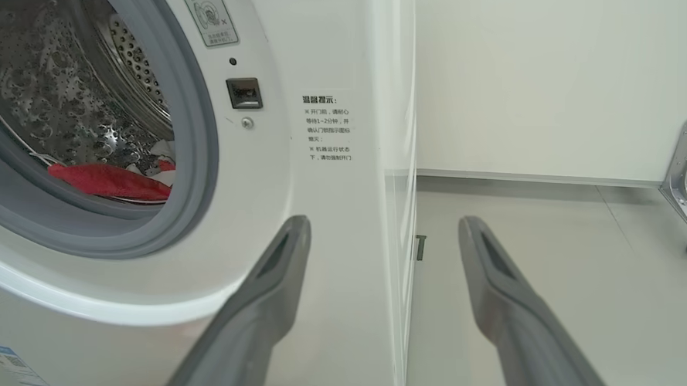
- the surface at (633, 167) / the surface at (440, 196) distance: 41cm.
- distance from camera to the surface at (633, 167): 75cm.
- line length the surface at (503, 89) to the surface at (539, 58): 8cm.
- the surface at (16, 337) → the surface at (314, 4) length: 54cm.
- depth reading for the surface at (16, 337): 46cm.
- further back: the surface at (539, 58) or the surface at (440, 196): The surface at (440, 196).
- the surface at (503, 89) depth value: 73cm.
